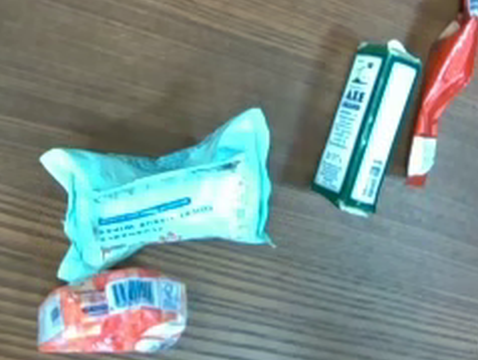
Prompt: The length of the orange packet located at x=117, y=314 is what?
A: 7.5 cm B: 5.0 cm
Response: A

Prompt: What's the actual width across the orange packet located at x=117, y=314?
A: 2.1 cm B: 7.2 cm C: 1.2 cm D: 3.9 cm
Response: D

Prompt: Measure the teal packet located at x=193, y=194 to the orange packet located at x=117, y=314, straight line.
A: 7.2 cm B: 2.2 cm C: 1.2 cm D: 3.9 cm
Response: A

